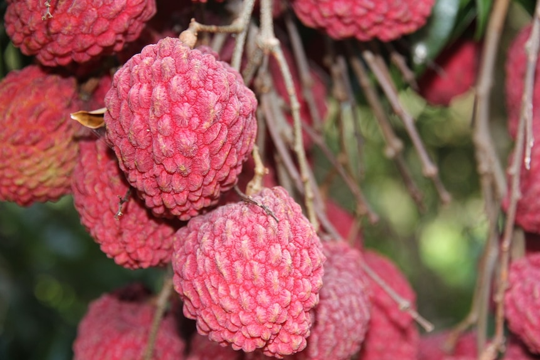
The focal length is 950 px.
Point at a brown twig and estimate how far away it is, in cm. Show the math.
Pixel: (405, 118)
Edge pixels: (364, 47), (448, 201)
Size in pixels = √((448 - 364)² + (201 - 47)²) = 175 px
True size ≈ 4.3 cm
Depth = focal length · true size / size in pixels = 950 · 4.3 / 175 = 23.3 cm
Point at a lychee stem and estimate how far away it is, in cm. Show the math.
Pixel: (398, 298)
Edge pixels: (361, 263), (431, 330)
Size in pixels = √((431 - 361)² + (330 - 263)²) = 97 px
True size ≈ 2.2 cm
Depth = focal length · true size / size in pixels = 950 · 2.2 / 97 = 21.5 cm
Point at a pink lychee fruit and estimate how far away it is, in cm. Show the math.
Pixel: (180, 126)
Edge pixels: (166, 37), (193, 215)
Size in pixels = √((193 - 166)² + (215 - 37)²) = 180 px
True size ≈ 3.3 cm
Depth = focal length · true size / size in pixels = 950 · 3.3 / 180 = 17.4 cm
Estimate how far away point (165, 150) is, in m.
0.17
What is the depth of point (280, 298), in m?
0.18
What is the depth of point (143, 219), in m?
0.19
